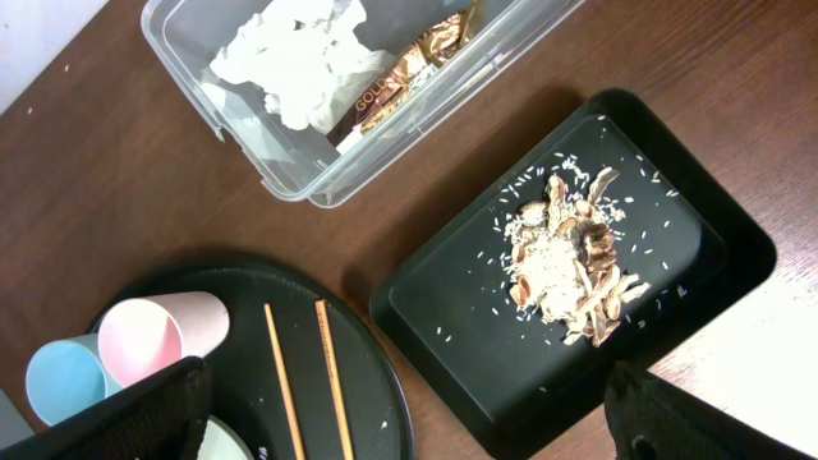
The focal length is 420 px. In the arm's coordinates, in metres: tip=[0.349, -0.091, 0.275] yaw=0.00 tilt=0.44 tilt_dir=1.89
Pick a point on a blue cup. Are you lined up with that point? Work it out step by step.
Blue cup: pixel (69, 382)
Spot straight below the gripper: (452, 264)
Gap right in the picture ≈ -0.340 m
Gap up in the picture ≈ -0.111 m
Picture right, in the arm's axes = (cos(yaw), sin(yaw)) = (cos(0.00), sin(0.00)) = (1.000, 0.000)
Picture up, in the arm's axes = (-sin(yaw), cos(yaw)) = (0.000, 1.000)
Move = gap right * picture right + gap up * picture up = -0.340 * (1.000, 0.000) + (-0.111) * (0.000, 1.000) = (-0.340, -0.111) m
New position = tip + move = (0.349, -0.091) + (-0.340, -0.111) = (0.009, -0.202) m
Distance to move = sqrt((-0.340)^2 + (-0.111)^2) = 0.358 m
Lined up (within 0.02 m)? 0.358 >= 0.02, so no
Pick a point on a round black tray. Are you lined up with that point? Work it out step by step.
Round black tray: pixel (248, 281)
Spot straight below the gripper: (452, 264)
Gap right in the picture ≈ -0.195 m
Gap up in the picture ≈ -0.022 m
Picture right, in the arm's axes = (cos(yaw), sin(yaw)) = (cos(0.00), sin(0.00)) = (1.000, 0.000)
Picture up, in the arm's axes = (-sin(yaw), cos(yaw)) = (0.000, 1.000)
Move = gap right * picture right + gap up * picture up = -0.195 * (1.000, 0.000) + (-0.022) * (0.000, 1.000) = (-0.195, -0.022) m
New position = tip + move = (0.349, -0.091) + (-0.195, -0.022) = (0.154, -0.113) m
Distance to move = sqrt((-0.195)^2 + (-0.022)^2) = 0.196 m
Lined up (within 0.02 m)? 0.196 >= 0.02, so no
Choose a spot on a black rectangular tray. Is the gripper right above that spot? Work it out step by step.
Black rectangular tray: pixel (518, 383)
Spot straight below the gripper: (452, 264)
Gap right in the picture ≈ 0.060 m
Gap up in the picture ≈ -0.106 m
Picture right, in the arm's axes = (cos(yaw), sin(yaw)) = (cos(0.00), sin(0.00)) = (1.000, 0.000)
Picture up, in the arm's axes = (-sin(yaw), cos(yaw)) = (0.000, 1.000)
Move = gap right * picture right + gap up * picture up = 0.060 * (1.000, 0.000) + (-0.106) * (0.000, 1.000) = (0.060, -0.106) m
New position = tip + move = (0.349, -0.091) + (0.060, -0.106) = (0.409, -0.197) m
Distance to move = sqrt(0.060^2 + (-0.106)^2) = 0.122 m
Lined up (within 0.02 m)? 0.122 >= 0.02, so no
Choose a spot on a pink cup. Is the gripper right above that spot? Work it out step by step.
Pink cup: pixel (160, 327)
Spot straight below the gripper: (452, 264)
Gap right in the picture ≈ -0.245 m
Gap up in the picture ≈ -0.055 m
Picture right, in the arm's axes = (cos(yaw), sin(yaw)) = (cos(0.00), sin(0.00)) = (1.000, 0.000)
Picture up, in the arm's axes = (-sin(yaw), cos(yaw)) = (0.000, 1.000)
Move = gap right * picture right + gap up * picture up = -0.245 * (1.000, 0.000) + (-0.055) * (0.000, 1.000) = (-0.245, -0.055) m
New position = tip + move = (0.349, -0.091) + (-0.245, -0.055) = (0.104, -0.146) m
Distance to move = sqrt((-0.245)^2 + (-0.055)^2) = 0.251 m
Lined up (within 0.02 m)? 0.251 >= 0.02, so no
